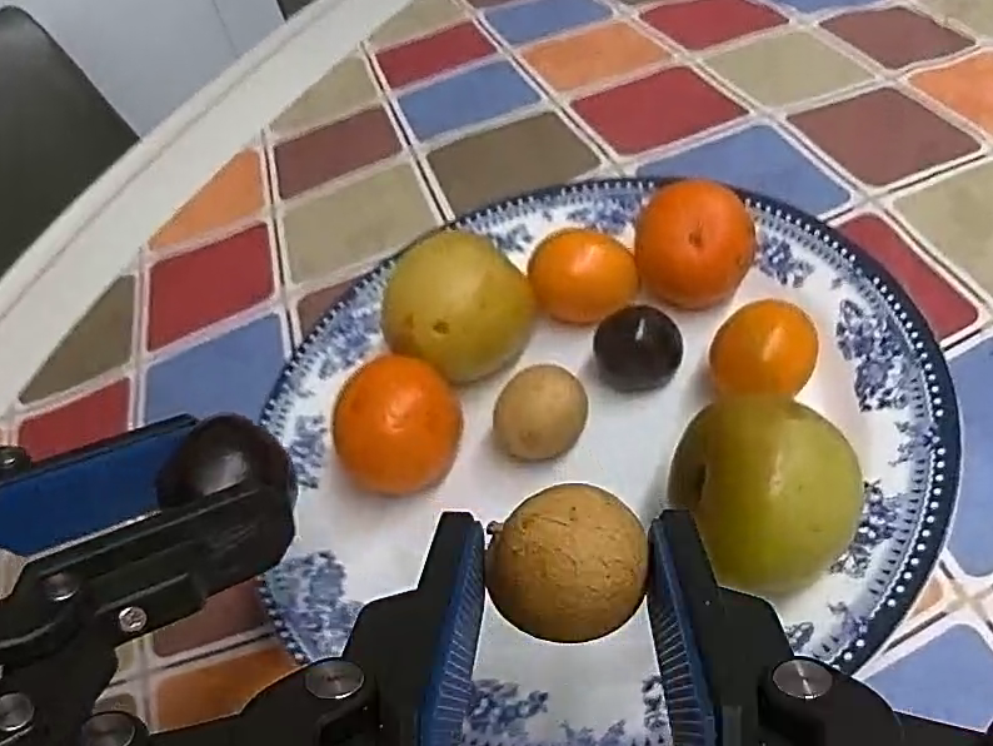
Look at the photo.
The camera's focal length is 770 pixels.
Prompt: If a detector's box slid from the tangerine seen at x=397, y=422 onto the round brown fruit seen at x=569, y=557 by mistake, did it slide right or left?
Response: Right.

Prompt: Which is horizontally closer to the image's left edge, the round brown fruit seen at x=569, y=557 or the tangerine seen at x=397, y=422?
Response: The tangerine.

